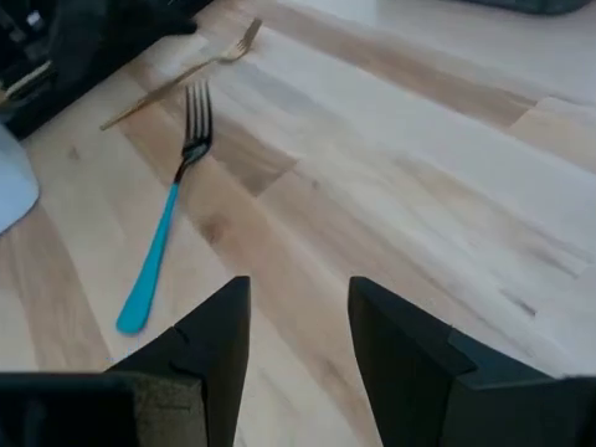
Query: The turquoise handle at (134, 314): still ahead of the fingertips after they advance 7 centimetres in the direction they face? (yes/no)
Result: yes
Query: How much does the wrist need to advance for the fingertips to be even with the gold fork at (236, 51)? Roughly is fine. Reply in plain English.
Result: The forward offset of the gold fork at (236, 51) from the gripper's fingertips along the gripper's axis is 33 centimetres.
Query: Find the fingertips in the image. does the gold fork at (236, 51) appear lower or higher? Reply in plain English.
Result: The gold fork at (236, 51) is higher in the image.
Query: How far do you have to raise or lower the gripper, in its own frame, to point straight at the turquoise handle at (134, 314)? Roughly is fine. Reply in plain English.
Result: In the gripper's frame, the vertical correction needed to align with the turquoise handle at (134, 314) is 8 centimetres down.
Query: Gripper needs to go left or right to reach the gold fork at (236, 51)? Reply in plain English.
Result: Compared with the jaws, the gold fork at (236, 51) is off to the left.
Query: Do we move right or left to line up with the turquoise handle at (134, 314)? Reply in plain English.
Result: With the gripper as reference, the turquoise handle at (134, 314) sits to the left.
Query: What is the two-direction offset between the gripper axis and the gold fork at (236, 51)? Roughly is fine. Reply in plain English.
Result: The alignment correction needed for the gold fork at (236, 51) in gripper coordinates is 4 centimetres left and 7 centimetres up.
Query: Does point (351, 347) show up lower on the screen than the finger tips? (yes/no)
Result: Yes.
